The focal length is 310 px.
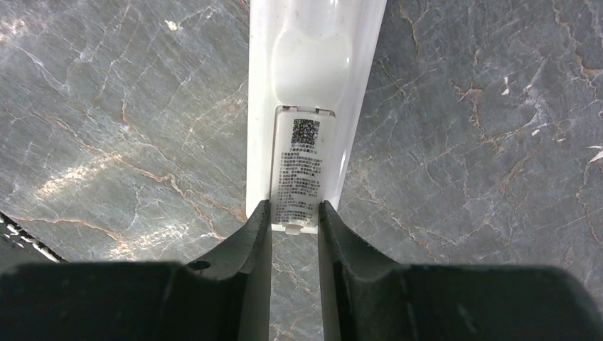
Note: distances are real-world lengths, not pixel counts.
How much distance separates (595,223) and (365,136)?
165 mm

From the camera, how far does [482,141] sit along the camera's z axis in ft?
0.519

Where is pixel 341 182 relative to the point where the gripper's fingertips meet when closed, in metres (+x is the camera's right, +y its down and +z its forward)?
(0.022, -0.011, 0.000)

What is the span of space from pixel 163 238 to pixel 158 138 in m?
0.075

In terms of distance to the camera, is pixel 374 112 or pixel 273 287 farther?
pixel 273 287

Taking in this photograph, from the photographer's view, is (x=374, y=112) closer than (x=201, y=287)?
No

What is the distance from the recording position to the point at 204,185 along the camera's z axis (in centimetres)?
17.4

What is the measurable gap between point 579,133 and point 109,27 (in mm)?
228

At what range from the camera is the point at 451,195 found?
0.585 ft

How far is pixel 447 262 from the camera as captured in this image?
0.715 ft

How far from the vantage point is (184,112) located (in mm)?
149

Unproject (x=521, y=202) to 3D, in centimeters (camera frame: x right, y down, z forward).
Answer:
(13.2, 1.9, 18.2)

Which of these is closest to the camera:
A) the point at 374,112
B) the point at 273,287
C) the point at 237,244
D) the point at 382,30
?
the point at 237,244

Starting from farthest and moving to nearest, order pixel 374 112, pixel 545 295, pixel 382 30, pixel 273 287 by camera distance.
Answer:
pixel 273 287, pixel 374 112, pixel 382 30, pixel 545 295

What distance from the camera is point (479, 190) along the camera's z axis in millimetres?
177

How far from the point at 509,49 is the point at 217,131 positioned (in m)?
0.138

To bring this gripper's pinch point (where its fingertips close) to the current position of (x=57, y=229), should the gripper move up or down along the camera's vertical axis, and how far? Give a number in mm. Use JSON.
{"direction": "down", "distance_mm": 20}

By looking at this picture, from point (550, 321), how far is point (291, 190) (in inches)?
4.55

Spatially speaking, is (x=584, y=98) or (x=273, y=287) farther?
(x=273, y=287)

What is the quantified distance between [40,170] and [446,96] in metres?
0.217

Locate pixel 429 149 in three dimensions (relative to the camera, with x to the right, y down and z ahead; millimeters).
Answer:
(68, -12, 161)

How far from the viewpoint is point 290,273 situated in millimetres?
220

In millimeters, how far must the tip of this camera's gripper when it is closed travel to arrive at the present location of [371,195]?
52

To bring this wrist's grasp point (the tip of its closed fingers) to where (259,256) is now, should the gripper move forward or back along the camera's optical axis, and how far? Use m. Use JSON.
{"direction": "back", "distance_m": 0.063}

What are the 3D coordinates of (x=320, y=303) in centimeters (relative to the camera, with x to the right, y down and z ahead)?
(1.6, 10.4, 24.1)

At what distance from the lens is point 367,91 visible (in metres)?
0.143

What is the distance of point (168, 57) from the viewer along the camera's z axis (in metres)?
0.134
